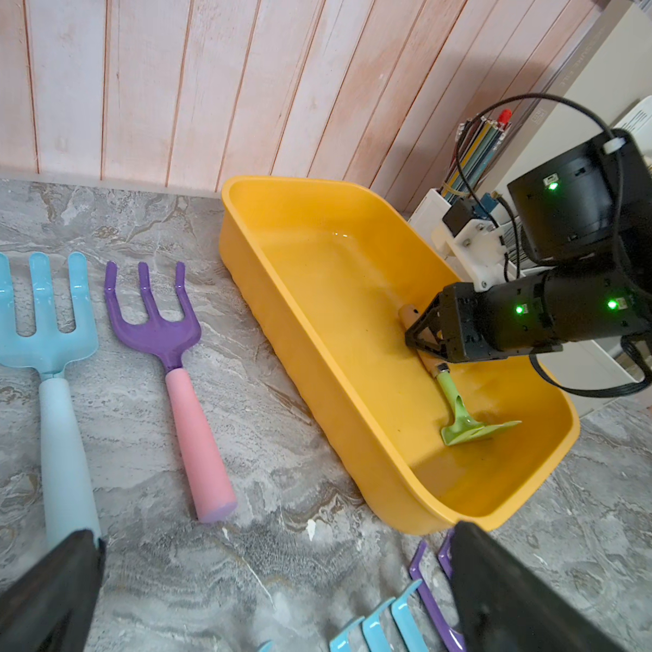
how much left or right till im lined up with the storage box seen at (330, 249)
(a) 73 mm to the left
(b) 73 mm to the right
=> (b)
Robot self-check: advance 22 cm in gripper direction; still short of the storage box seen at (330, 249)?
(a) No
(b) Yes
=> (b)
